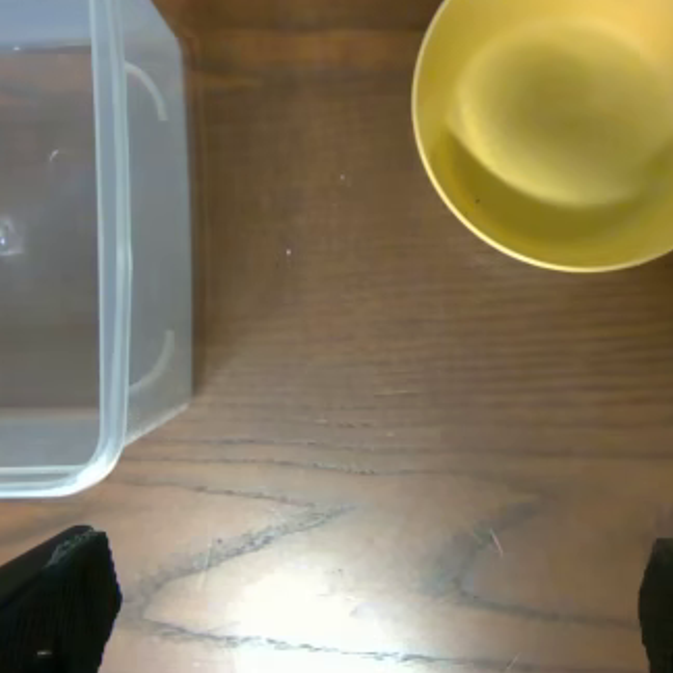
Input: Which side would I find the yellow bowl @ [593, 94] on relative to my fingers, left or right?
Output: right
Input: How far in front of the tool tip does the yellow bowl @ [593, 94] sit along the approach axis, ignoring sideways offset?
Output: 22 centimeters
